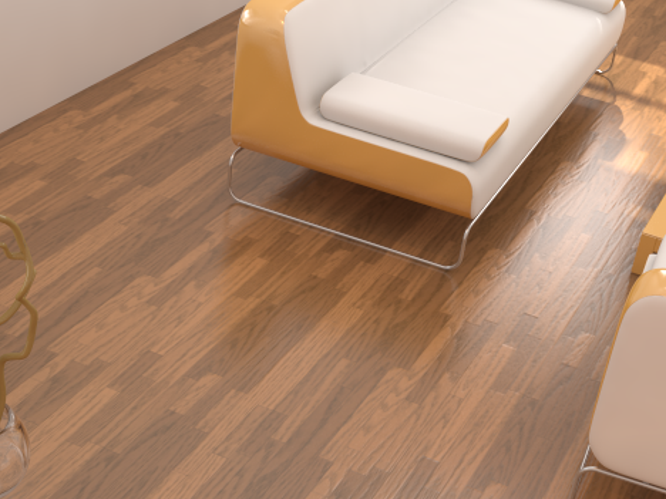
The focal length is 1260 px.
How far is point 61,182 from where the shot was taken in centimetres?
412

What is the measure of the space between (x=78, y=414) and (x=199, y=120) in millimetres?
1777

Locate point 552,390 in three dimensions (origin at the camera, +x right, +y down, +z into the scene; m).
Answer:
(0.60, 0.38, 3.41)

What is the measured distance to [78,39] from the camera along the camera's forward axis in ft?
15.2

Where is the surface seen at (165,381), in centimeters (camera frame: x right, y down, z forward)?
(-43, 34, 325)

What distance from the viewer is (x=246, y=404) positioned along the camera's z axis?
321 centimetres

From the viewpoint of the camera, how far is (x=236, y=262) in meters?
3.81

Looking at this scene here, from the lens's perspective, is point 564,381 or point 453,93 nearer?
point 564,381

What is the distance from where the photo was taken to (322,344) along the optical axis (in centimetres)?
348

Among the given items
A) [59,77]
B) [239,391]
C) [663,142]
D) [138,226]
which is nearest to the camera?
[239,391]

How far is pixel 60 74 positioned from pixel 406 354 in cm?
184

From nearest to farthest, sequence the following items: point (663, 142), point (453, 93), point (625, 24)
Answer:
point (453, 93) < point (663, 142) < point (625, 24)

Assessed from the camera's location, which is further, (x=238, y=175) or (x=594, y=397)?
(x=238, y=175)

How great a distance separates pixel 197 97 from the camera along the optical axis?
4.81m

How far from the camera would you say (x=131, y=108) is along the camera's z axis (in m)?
4.65

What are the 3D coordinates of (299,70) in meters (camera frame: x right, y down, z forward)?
(-0.10, -0.54, 3.87)

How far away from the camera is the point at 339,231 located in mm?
4051

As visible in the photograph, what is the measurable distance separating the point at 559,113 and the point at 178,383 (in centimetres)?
203

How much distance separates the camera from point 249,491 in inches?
115

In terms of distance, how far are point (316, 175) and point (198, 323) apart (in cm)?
103

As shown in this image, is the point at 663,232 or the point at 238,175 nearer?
the point at 663,232

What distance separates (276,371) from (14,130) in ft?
5.19

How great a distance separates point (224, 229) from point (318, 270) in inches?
13.9
